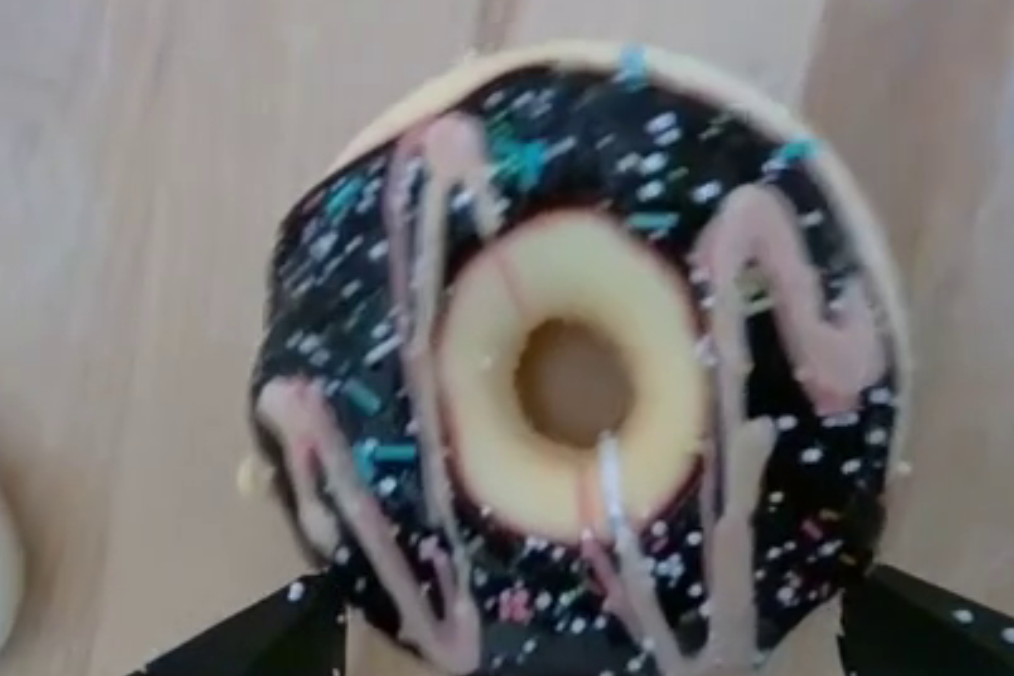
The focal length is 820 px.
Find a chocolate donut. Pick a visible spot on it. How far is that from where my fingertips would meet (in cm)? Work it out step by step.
Where the fingertips would meet: pixel (587, 588), depth ~ 11.0 cm
Chocolate donut: pixel (576, 374), depth ~ 10.0 cm
Forward = object depth - fingertip depth = 10.0 - 11.0 = -1.0 cm
Right of the fingertips ~ -0.2 cm
Down from the fingertips ~ -2.8 cm
Distance = sqrt(forward**2 + right**2 + down**2) = sqrt((-1.0)**2 + (-0.2)**2 + (-2.8)**2) = 3.0 cm
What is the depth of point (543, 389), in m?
0.101
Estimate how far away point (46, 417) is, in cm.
13.9
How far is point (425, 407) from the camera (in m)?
0.099
